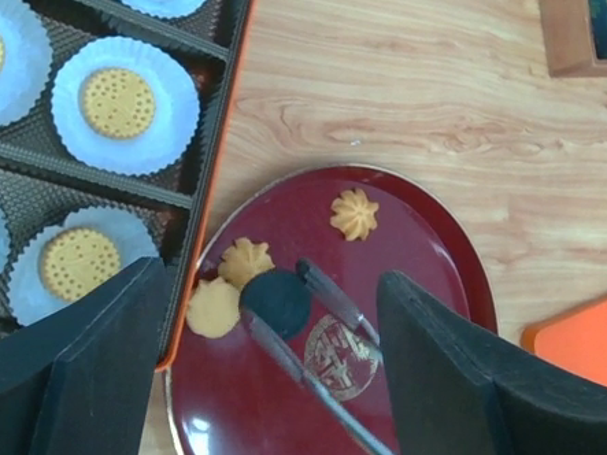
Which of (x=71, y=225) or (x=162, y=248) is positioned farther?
(x=162, y=248)

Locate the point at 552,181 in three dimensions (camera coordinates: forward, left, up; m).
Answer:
(0.619, -0.255, 0.048)

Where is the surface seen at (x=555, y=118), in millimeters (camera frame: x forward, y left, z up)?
(627, -262, 114)

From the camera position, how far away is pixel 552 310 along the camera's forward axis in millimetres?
609

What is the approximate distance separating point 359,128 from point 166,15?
0.603 ft

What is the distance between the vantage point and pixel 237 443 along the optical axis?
42.8 centimetres

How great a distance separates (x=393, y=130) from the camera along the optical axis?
20.39 inches

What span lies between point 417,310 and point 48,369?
6.6 centimetres

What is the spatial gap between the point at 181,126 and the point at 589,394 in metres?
0.36

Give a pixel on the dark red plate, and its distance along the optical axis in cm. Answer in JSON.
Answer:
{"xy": [447, 266], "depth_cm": 53.8}

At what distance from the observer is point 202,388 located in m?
0.41

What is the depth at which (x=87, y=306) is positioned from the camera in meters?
0.11

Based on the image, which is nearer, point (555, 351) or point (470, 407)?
point (470, 407)

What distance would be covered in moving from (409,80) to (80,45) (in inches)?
11.20

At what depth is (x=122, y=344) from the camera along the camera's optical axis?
11.1cm

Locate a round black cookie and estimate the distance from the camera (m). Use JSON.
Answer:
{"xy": [276, 300], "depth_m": 0.433}

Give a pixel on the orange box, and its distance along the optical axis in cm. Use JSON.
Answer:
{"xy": [233, 47], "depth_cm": 39.5}

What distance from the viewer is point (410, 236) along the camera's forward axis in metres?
0.52

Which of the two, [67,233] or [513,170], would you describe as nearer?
[67,233]

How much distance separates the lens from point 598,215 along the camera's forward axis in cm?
65.4
